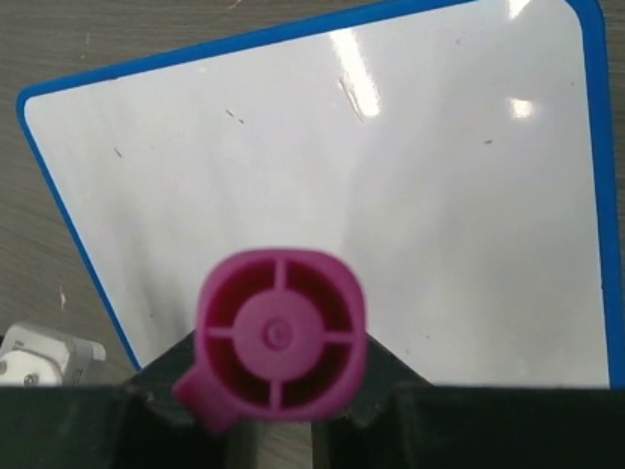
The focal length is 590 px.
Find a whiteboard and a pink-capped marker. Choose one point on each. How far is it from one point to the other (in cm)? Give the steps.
Whiteboard: at (419, 137), depth ≈ 21.6 cm
Pink-capped marker: at (280, 334), depth ≈ 6.3 cm
Gap across the image ≈ 6.3 cm
Depth gap = 21.6 − 6.3 = 15.3 cm
Distance = √(gap across the image² + depth gap²) = √(6.3² + 15.3²) = 16.5 cm
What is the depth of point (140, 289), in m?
0.355
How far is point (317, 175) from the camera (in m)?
0.247
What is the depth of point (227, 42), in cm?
23.9
